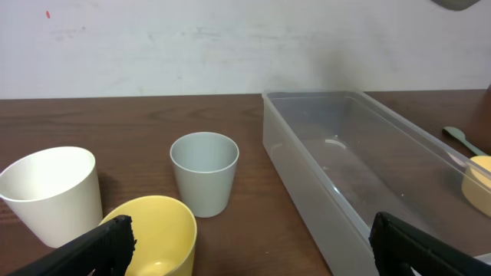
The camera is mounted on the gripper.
finger alignment to the yellow cup at (x=164, y=228):
Left: 3.0in, then down: 4.2in
the yellow bowl at (x=476, y=183) fingertip range:
11.8in
lateral move to align with the white cup at (x=48, y=199):
Left: 6.7in
the container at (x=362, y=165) horizontal side vs hand:
Right
